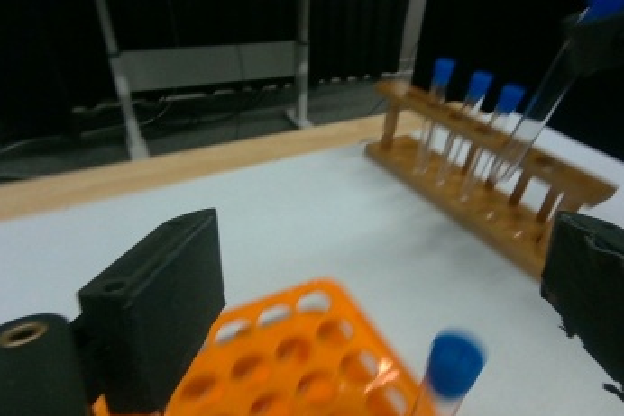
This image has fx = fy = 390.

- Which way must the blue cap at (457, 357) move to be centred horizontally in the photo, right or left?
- Left
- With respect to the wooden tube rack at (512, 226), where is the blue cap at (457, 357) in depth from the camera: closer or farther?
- Closer
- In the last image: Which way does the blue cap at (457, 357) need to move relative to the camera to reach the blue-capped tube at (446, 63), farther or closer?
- Farther
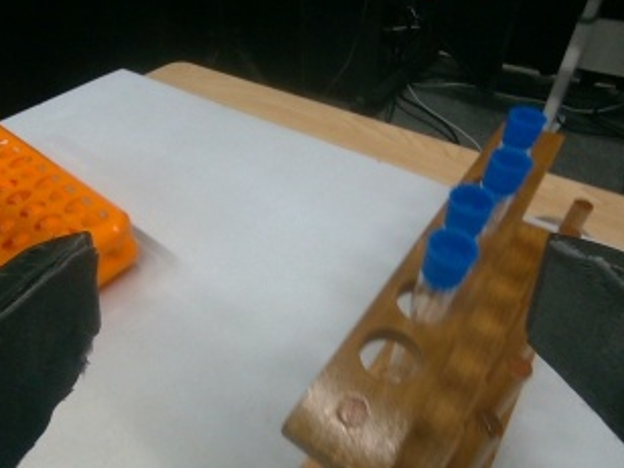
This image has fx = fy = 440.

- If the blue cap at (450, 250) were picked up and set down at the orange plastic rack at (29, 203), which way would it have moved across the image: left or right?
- Left
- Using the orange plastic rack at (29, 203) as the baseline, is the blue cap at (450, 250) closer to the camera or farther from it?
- Closer
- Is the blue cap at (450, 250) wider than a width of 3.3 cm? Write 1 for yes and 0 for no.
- 0
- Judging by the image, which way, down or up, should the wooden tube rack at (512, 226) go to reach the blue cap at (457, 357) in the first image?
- Down
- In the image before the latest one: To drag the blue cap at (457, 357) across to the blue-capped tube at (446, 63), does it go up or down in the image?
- Up
